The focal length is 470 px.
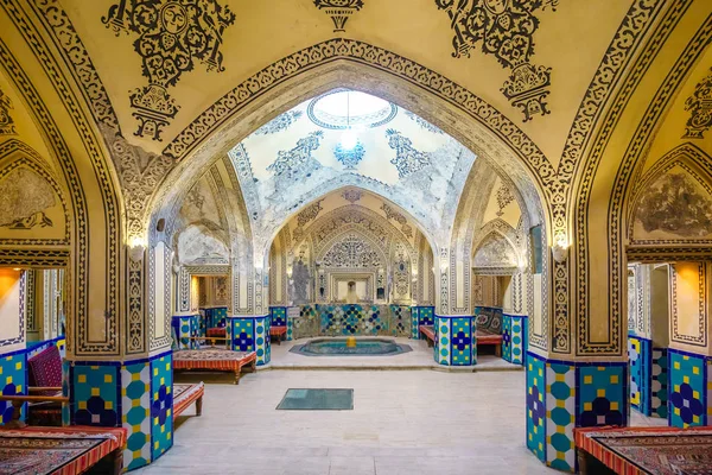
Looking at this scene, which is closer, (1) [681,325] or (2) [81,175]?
(2) [81,175]

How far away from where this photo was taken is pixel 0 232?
4.60 metres

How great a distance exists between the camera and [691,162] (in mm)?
4660

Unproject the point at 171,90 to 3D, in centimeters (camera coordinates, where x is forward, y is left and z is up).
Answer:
(420, 165, 131)

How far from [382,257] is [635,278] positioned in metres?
7.81

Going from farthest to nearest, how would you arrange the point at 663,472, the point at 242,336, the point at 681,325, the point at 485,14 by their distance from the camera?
the point at 242,336
the point at 681,325
the point at 485,14
the point at 663,472

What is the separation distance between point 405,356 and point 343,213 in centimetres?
458

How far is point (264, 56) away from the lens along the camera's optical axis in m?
4.16

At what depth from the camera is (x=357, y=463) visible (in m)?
4.55

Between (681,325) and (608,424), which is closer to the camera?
(608,424)

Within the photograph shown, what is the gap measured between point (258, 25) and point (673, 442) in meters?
4.70

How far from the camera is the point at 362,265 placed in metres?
13.9

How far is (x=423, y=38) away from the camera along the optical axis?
4.04 m

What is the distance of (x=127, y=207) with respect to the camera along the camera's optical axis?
448 cm

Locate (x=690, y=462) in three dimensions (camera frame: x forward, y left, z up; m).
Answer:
(3.31, -2.35, -1.58)

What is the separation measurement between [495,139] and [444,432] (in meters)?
3.37

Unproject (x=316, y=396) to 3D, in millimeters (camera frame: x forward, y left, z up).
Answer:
(7176, 607, -2418)

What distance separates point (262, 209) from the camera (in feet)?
30.5

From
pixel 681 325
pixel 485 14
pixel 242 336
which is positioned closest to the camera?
pixel 485 14

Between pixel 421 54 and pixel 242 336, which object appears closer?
pixel 421 54

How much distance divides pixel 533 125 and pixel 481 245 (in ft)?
18.9

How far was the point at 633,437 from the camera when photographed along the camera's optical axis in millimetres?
3832

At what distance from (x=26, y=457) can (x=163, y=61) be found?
325 centimetres
